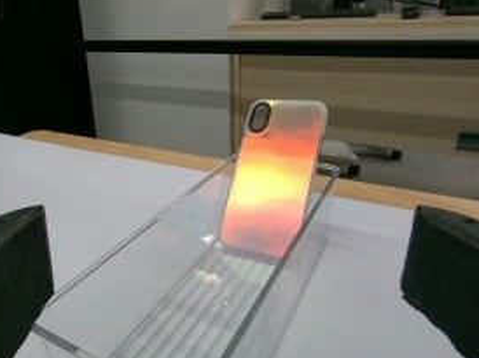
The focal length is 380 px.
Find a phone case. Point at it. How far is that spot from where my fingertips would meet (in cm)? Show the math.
Where the fingertips would meet: at (221, 216), depth ≈ 11.2 cm
Phone case: at (285, 123), depth ≈ 34.7 cm
Ahead = object depth - fingertip depth = 34.7 - 11.2 = 23.5 cm
Right of the fingertips ≈ 7.8 cm
Down from the fingertips ≈ -7.2 cm
Distance = √(ahead² + right² + down²) = √(23.5² + 7.8² + (-7.2)²) = 25.8 cm
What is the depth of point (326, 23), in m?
1.243
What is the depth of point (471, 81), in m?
1.131
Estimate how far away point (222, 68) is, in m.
1.513
